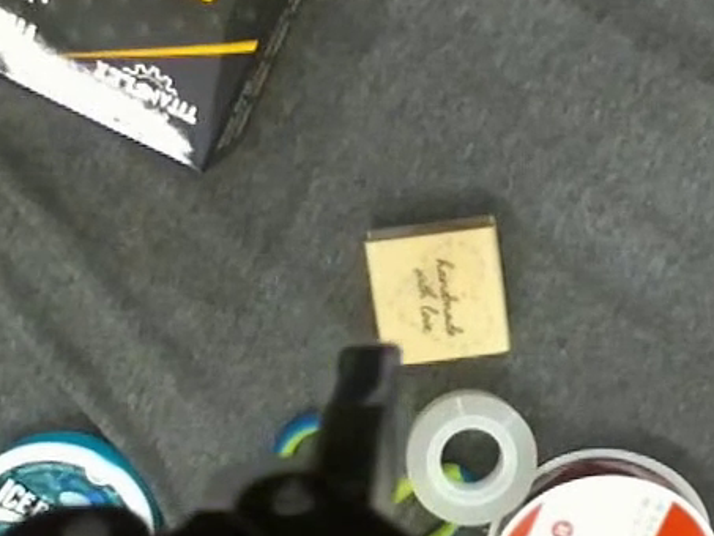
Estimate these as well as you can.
Pixel <552, 48> sits 43 cm from the camera.
As far as I can tell, pixel <486, 210> is 45 cm from the camera.
In this image, the depth of pixel <516, 84> is roughly 44 cm.
The picture puts pixel <130, 185> at a depth of 47 cm.
The scene depth at pixel <550, 282> is 46 cm.
